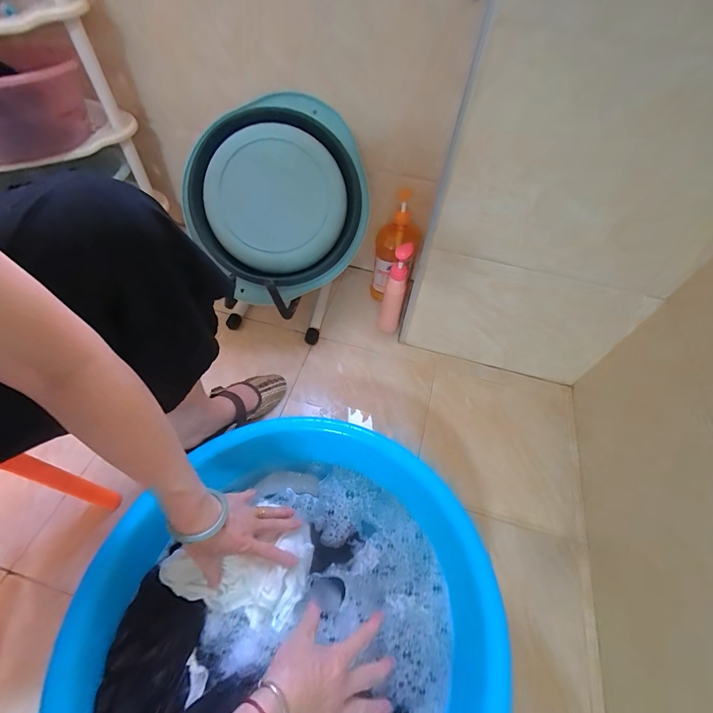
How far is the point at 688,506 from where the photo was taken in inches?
18.49

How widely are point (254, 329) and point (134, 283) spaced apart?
18.18 inches

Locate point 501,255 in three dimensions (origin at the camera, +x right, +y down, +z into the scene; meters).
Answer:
(0.253, -0.176, 0.602)

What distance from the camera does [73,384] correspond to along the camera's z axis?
27.2 cm

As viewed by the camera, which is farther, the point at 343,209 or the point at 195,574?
the point at 343,209

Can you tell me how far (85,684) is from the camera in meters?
0.379

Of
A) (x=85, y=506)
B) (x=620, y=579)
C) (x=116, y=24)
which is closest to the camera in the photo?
(x=620, y=579)

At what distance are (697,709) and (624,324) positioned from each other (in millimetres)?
548

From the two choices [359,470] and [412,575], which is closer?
[412,575]

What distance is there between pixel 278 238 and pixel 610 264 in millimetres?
591

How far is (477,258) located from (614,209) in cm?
20.1

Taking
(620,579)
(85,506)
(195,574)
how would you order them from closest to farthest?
(195,574) → (620,579) → (85,506)

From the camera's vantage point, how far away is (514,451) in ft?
2.325

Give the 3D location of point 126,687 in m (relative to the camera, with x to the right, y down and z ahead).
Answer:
(-0.257, 0.370, 0.387)

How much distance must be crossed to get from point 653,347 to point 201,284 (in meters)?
0.763

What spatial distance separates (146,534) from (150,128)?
0.887m

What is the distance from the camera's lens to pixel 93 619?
416mm

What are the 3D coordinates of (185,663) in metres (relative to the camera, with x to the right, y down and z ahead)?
(-0.209, 0.374, 0.422)

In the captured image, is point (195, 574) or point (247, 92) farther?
point (247, 92)

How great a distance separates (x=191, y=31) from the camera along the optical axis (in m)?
0.697

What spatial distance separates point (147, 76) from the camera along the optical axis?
760 millimetres

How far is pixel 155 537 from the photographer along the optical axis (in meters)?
0.490

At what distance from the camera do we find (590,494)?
0.630 meters
